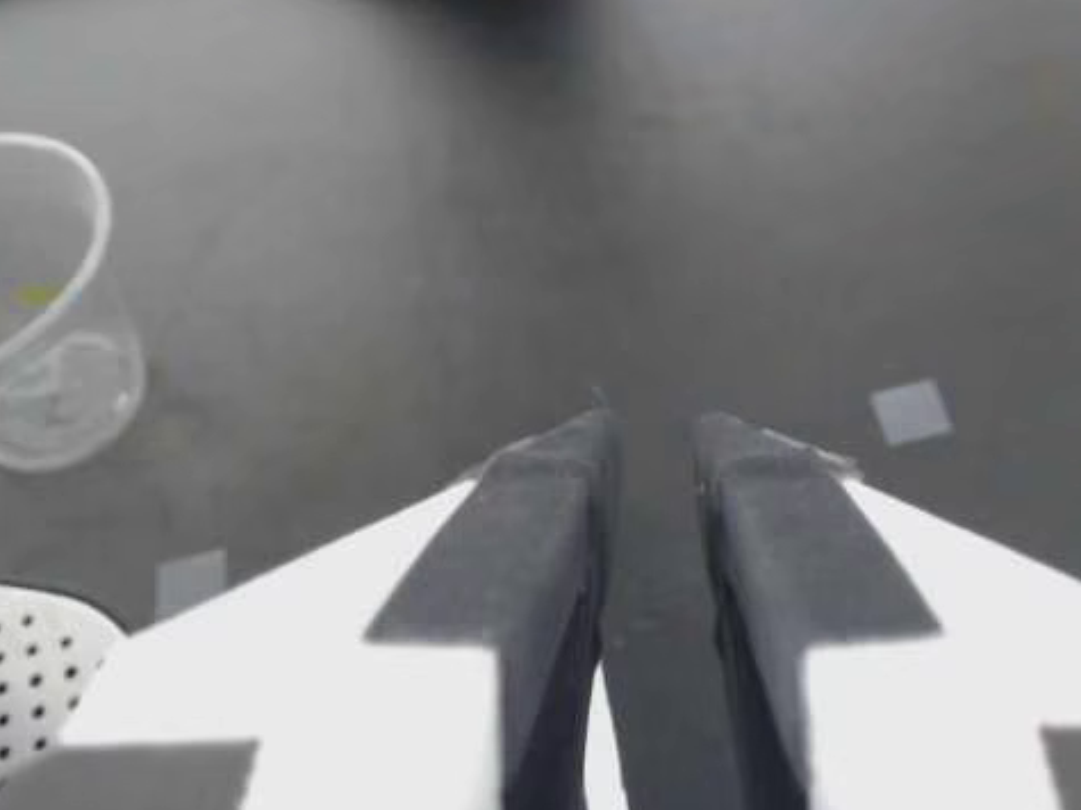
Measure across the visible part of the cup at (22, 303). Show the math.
Actual span ≈ 9.8 cm
Edges: (22, 135), (22, 469)
Apparent span = 469 - 135 = 334 px
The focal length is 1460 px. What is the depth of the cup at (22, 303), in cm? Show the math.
Distance from the camera = focal length × actual span / apparent span = 1460 × 9.8 / 334 = 42.8 cm
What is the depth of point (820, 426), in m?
0.409
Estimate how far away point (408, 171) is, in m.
0.482
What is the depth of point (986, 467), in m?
0.396
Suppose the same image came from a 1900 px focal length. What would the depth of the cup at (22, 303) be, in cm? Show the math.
Distance from the camera = focal length × actual span / apparent span = 1900 × 9.8 / 334 = 55.7 cm
